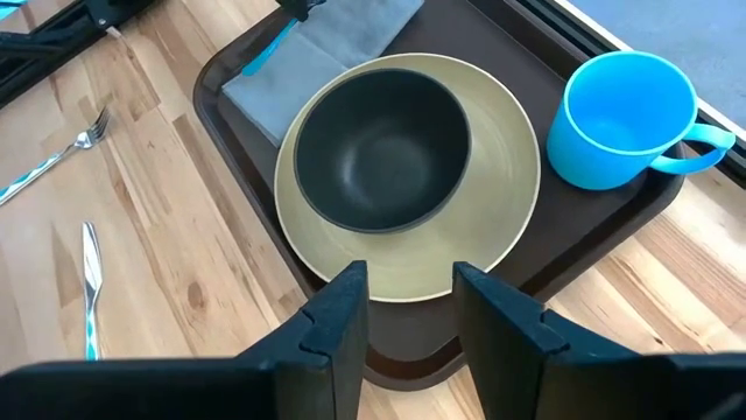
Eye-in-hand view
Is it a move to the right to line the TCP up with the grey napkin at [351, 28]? No.
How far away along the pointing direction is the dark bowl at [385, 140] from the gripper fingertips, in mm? 278 mm ahead.
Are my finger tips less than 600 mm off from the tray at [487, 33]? Yes.
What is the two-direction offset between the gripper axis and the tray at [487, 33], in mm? To center the tray at [487, 33] on the tool axis, the gripper moves 107 mm to the right and 95 mm up.
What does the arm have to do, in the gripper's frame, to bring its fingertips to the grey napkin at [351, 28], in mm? Using the gripper's own axes, the move from the fingertips to the grey napkin at [351, 28] is 47 mm to the left, 102 mm up and 404 mm forward.
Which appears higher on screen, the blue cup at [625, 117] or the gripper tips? The blue cup at [625, 117] is higher in the photo.
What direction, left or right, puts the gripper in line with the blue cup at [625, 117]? Right, that's it.
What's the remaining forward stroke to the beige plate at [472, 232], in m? Approximately 0.226 m.
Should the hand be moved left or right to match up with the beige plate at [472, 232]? Easy: right.
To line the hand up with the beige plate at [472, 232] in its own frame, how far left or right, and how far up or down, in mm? Shift 73 mm to the right and 85 mm down.
